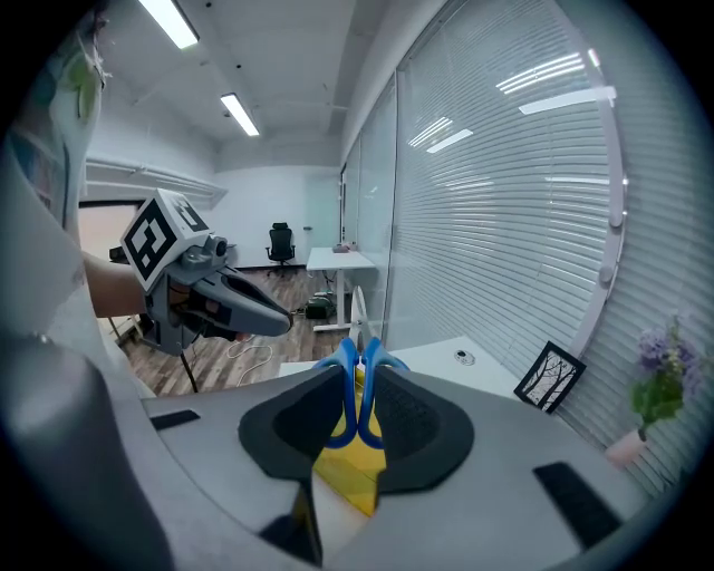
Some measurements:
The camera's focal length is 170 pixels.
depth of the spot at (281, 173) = 3.27 m
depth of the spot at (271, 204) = 3.45 m
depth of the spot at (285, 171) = 3.27 m
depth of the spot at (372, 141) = 1.44 m
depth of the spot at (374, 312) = 1.67 m
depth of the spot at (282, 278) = 3.51 m
